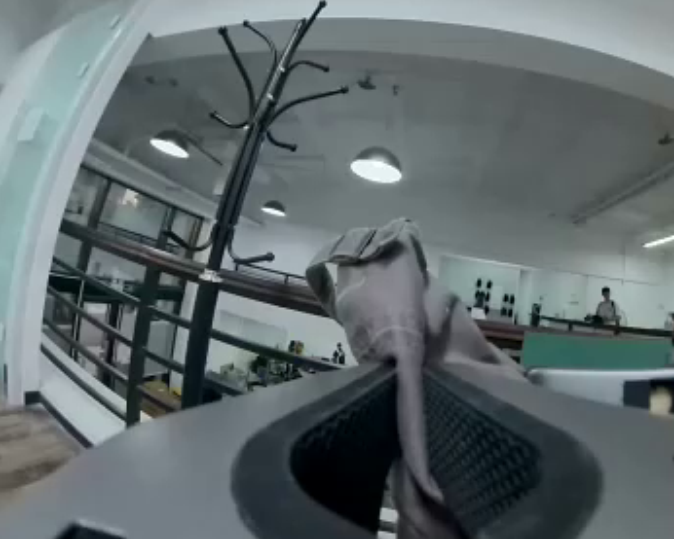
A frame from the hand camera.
(1) For my depth test, please say which of pixel column 425, row 100 and pixel column 482, row 304 is the farther object.
Solution: pixel column 482, row 304
(2) Find the distance between the spot at pixel column 396, row 302 and pixel column 187, row 88. (in m) No need to be exact. Just the number.
Solution: 4.9
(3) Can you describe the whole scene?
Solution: A crumpled greyish piece of fabric rises from between dark textured gripper pads in the foreground. Behind it, a black coat stand with curved hooks stands by a railing, with an open room beyond. Lamps hang from the ceiling, and a person is visible in the distance on the right.
(4) Which one is more distant from the lens: the spot at pixel column 396, row 302 or pixel column 542, row 372?
Solution: pixel column 542, row 372
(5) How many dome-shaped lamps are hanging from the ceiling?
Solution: There are three dome-shaped lamps hanging from the ceiling.
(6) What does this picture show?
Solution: It shows a wide-angle, tilted view from a gripper with a crumpled greyish fabric item at its dark, mesh-textured jaws, inside a bright indoor space.
